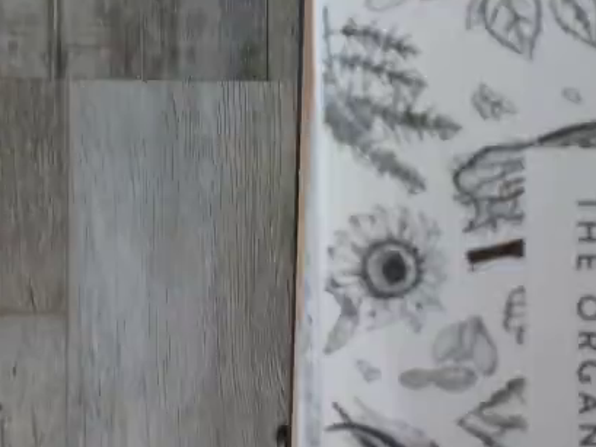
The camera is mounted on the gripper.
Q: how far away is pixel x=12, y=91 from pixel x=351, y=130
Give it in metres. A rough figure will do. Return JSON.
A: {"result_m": 0.29}
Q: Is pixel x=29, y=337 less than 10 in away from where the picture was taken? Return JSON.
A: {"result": false}
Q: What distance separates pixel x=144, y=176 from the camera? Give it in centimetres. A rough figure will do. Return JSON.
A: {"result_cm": 36}
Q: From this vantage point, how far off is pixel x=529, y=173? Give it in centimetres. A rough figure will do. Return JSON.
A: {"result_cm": 10}
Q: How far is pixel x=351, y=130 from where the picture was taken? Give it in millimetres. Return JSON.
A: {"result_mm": 106}
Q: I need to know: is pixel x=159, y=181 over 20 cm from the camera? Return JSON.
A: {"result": true}
